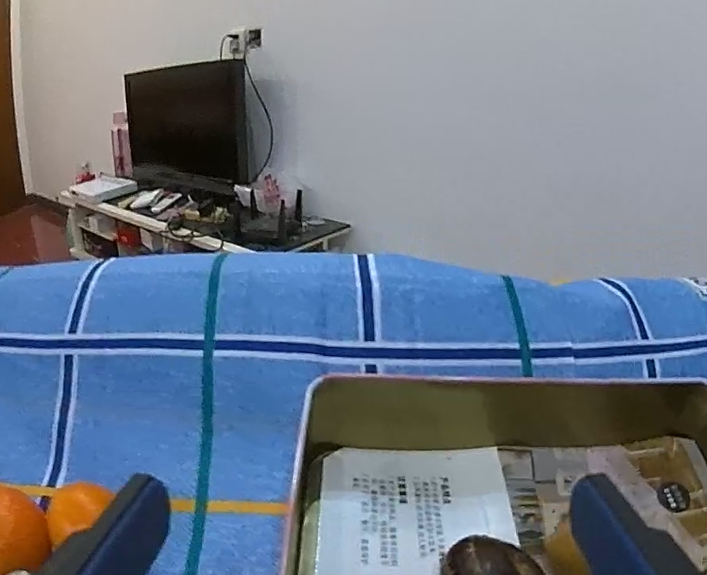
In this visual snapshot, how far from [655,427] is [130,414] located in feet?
0.86

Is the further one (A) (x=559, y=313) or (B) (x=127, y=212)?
(B) (x=127, y=212)

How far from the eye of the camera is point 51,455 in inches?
7.56

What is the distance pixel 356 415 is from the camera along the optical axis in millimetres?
200

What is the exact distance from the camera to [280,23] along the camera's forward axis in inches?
57.71

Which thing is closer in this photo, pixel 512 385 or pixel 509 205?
pixel 512 385

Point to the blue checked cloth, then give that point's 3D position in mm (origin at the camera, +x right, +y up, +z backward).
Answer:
(222,370), at (-62, -39, -222)

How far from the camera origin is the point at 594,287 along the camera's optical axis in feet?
0.85

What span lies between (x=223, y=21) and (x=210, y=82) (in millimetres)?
306

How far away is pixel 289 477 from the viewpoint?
19.8 cm

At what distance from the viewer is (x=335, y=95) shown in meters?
1.44

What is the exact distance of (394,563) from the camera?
0.519 feet

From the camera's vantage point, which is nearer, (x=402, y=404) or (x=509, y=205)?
(x=402, y=404)

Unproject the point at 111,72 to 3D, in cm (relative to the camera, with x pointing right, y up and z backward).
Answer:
(-128.4, 117.8, -218.3)

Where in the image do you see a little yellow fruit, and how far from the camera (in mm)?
[563,555], 149 mm

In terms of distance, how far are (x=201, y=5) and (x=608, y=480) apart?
6.789 feet

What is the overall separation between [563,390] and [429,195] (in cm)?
121.7

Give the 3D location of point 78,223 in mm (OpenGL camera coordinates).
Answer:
(-1371, 353, -2144)

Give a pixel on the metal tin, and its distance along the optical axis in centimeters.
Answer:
(507, 400), 19.6 centimeters

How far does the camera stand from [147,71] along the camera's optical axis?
1727 mm
